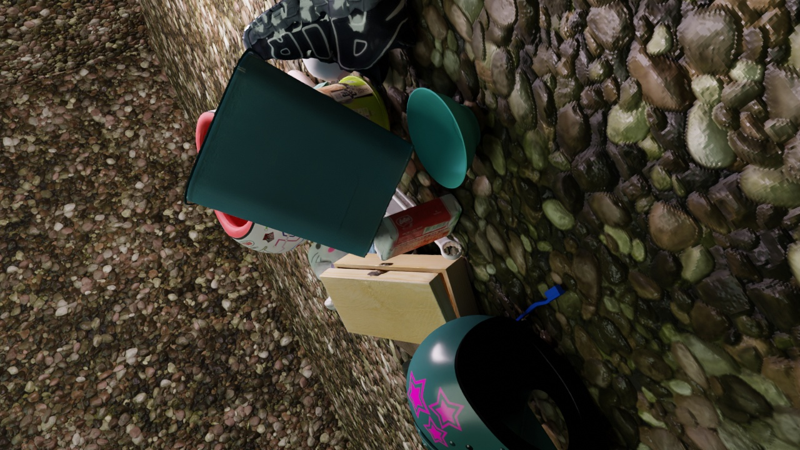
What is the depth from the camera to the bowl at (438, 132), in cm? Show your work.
Edges: (442, 94), (443, 186)
Real size parallel to the image plane ~ 10.7 cm
Apparent size = sqrt((443 - 442)**2 + (186 - 94)**2) = 92 px
Focal length ~ 570 px
Distance = focal length * real size / apparent size = 570 * 10.7 / 92 = 66.3 cm
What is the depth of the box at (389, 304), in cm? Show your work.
Edges: (327, 294), (474, 294)
Real size parallel to the image plane ~ 23.2 cm
Apparent size = 474 - 327 = 147 px
Distance = focal length * real size / apparent size = 570 * 23.2 / 147 = 90.0 cm
